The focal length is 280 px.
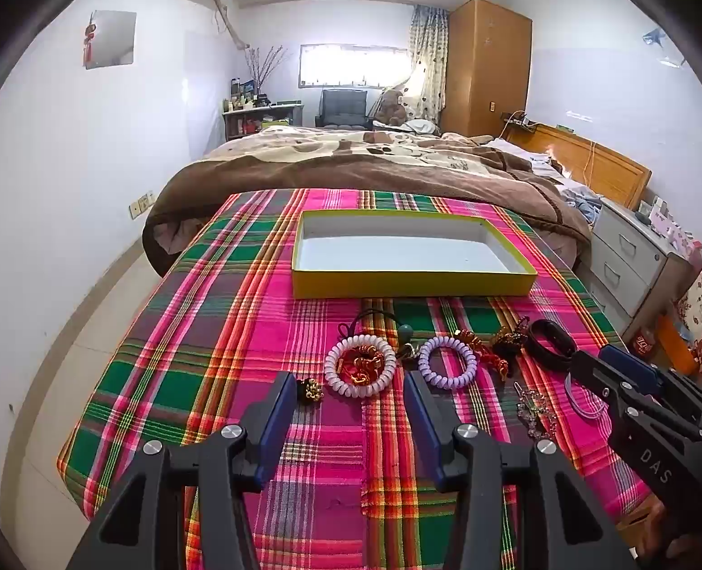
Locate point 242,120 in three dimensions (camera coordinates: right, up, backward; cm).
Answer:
(-109.9, 170.6, -233.1)

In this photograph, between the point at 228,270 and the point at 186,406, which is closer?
the point at 186,406

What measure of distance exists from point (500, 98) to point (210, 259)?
8.490 ft

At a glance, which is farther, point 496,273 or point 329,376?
point 496,273

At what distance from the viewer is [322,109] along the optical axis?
8.098ft

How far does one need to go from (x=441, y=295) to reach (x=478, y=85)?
2426mm

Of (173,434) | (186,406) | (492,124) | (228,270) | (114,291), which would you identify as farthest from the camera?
(492,124)

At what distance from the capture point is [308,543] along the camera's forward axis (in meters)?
0.103

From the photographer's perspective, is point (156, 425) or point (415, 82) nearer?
point (156, 425)

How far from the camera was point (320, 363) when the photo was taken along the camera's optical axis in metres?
0.213

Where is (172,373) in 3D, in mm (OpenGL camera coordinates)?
(-150, -71, -188)

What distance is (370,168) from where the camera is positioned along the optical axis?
89.7 cm

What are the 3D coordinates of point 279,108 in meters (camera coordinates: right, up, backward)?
(-0.705, 1.780, -2.308)

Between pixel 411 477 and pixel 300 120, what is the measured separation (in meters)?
3.091

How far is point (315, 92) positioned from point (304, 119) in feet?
1.119

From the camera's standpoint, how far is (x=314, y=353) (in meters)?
0.222

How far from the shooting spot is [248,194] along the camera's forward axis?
51.7cm

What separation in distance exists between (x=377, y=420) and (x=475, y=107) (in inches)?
99.70

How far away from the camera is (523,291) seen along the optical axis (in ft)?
0.954

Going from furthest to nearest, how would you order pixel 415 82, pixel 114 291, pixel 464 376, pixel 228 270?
pixel 415 82 > pixel 114 291 > pixel 228 270 > pixel 464 376

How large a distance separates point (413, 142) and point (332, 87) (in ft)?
5.982

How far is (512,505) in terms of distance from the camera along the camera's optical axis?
0.115 metres

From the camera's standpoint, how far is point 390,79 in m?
2.383
